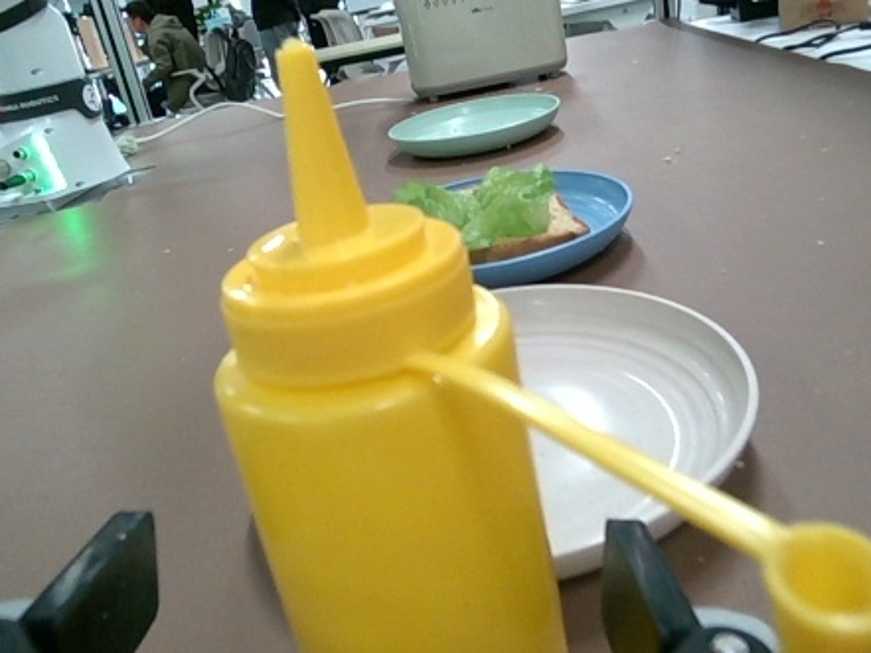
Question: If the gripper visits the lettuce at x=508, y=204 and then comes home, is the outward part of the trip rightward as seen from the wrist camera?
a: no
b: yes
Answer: b: yes

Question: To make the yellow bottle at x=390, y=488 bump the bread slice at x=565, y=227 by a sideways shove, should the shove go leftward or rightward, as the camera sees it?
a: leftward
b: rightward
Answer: b: rightward

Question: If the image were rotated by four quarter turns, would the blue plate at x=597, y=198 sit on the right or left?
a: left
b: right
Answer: b: right

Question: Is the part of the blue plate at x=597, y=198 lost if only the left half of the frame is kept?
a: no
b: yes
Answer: b: yes

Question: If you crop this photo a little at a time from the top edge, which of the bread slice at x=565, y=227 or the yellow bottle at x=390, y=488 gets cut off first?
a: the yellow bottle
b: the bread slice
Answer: b: the bread slice

